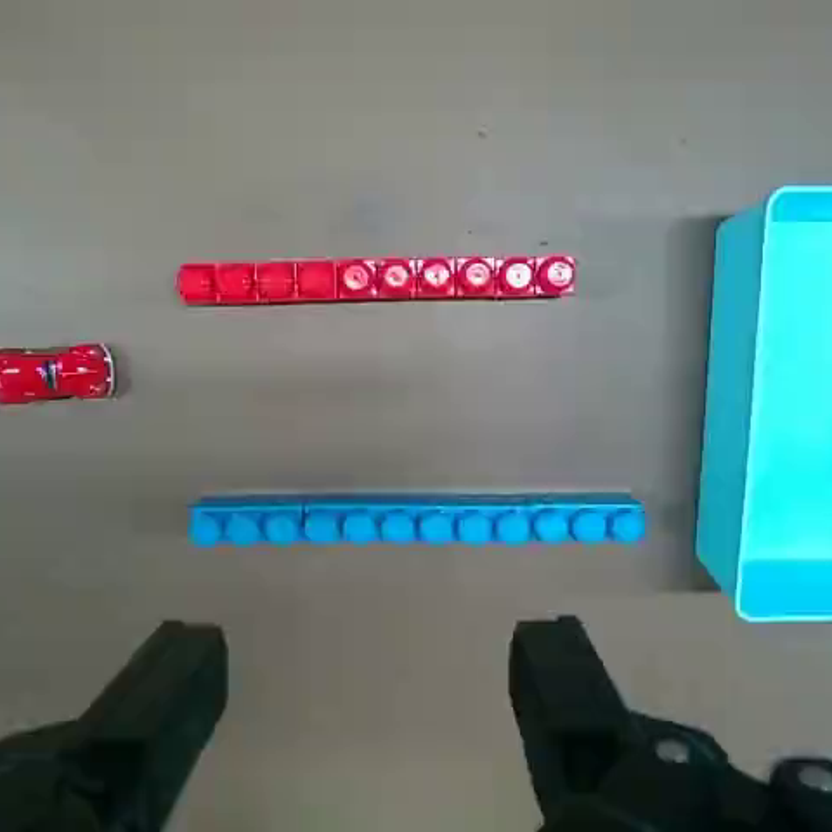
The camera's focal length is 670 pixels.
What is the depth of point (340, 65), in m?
0.52
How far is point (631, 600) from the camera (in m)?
0.59
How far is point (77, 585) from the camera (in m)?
0.60
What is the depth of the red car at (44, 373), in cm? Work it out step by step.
True size ≈ 4.2 cm
Endpoints: (43, 348), (46, 400)
Size in the image = √((46 − 43)² + (400 − 348)²) = 52 px
Depth = focal length × true size / size in the image = 670 × 4.2 / 52 = 54.1 cm
